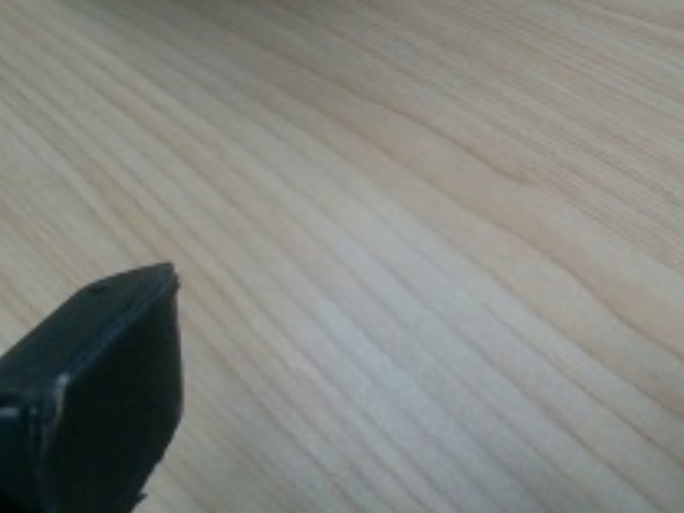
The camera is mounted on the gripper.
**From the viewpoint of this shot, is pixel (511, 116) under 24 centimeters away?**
Yes.

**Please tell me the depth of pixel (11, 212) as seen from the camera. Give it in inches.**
6.6

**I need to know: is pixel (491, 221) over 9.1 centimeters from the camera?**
Yes.

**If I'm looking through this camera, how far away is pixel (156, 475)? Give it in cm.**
12.4

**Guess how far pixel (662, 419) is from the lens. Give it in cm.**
12.8

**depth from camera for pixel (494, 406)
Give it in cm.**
13.1

